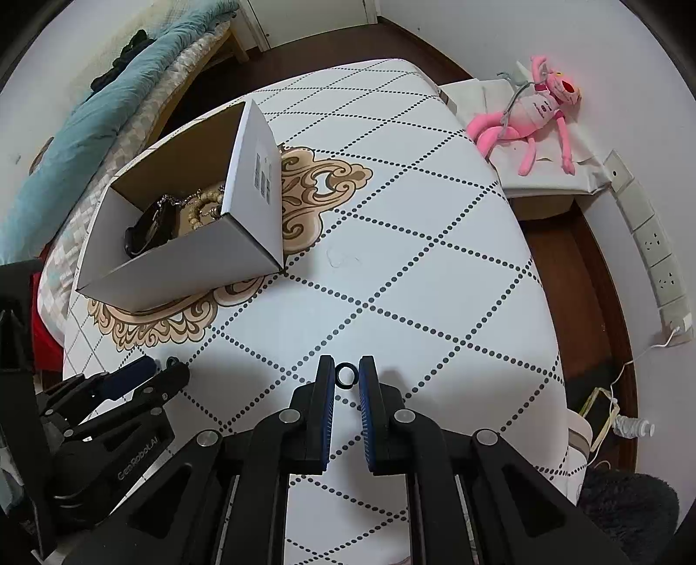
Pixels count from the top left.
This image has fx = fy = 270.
How far away from the viewer does point (x=324, y=519) sit?
1: 0.125 metres 2: 0.077 metres
1
How far away from the viewer does point (x=498, y=379) sit?
1: 0.584 metres 2: 0.064 metres 3: 0.133 metres 4: 0.279 metres
3
How far away from the viewer does point (x=315, y=279) sit?
1: 0.175 metres 2: 0.097 metres 3: 0.054 metres 4: 0.313 metres
1
